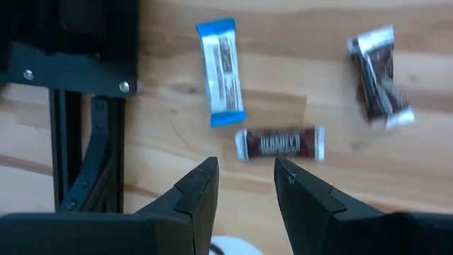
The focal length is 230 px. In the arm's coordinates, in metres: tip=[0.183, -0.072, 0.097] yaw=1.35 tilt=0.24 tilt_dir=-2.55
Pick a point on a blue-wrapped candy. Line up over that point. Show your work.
Blue-wrapped candy: at (221, 73)
Where the gripper would land: (260, 129)
Error right in the picture ≈ -0.034 m
Error up in the picture ≈ 0.051 m
Picture right, in the arm's axes = (cos(yaw), sin(yaw)) = (cos(1.35), sin(1.35)) = (0.219, 0.976)
Picture up, in the arm's axes = (-sin(yaw), cos(yaw)) = (-0.976, 0.219)
Move = error right * picture right + error up * picture up = -0.034 * (0.219, 0.976) + 0.051 * (-0.976, 0.219) = (-0.057, -0.022) m
New position = tip + move = (0.183, -0.072) + (-0.057, -0.022) = (0.126, -0.094) m
Length of the move = sqrt((-0.057)^2 + (-0.022)^2) = 0.061 m
Already lined up (within 0.02 m)? 0.061 >= 0.02, so no
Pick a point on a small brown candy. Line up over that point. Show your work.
Small brown candy: at (280, 144)
Where the gripper would land: (260, 129)
Error right in the picture ≈ 0.019 m
Error up in the picture ≈ -0.013 m
Picture right, in the arm's axes = (cos(yaw), sin(yaw)) = (cos(1.35), sin(1.35)) = (0.219, 0.976)
Picture up, in the arm's axes = (-sin(yaw), cos(yaw)) = (-0.976, 0.219)
Move = error right * picture right + error up * picture up = 0.019 * (0.219, 0.976) + (-0.013) * (-0.976, 0.219) = (0.017, 0.016) m
New position = tip + move = (0.183, -0.072) + (0.017, 0.016) = (0.200, -0.056) m
Length of the move = sqrt(0.017^2 + 0.016^2) = 0.023 m
Already lined up (within 0.02 m)? 0.023 >= 0.02, so no
